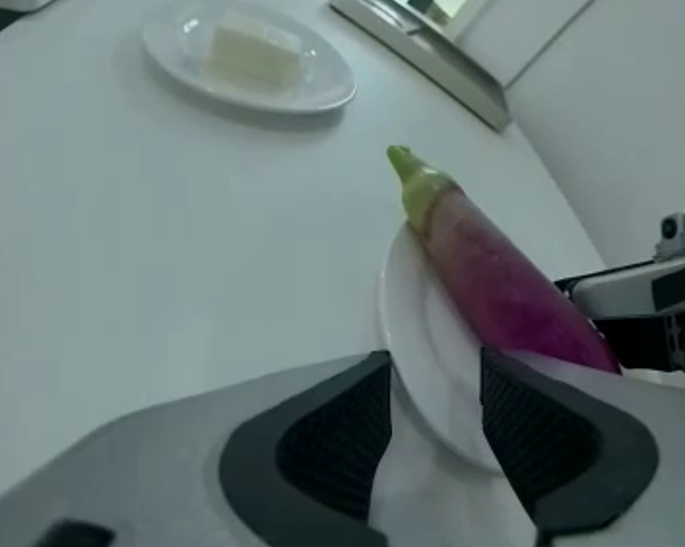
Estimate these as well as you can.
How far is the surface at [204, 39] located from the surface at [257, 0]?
My estimate is 131mm.
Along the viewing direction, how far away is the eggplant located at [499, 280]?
119mm from the camera.
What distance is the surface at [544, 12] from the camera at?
I'd estimate 411mm.
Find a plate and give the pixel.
[414, 328]
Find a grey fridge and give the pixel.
I can't answer that: there isn't a grey fridge in the photo.
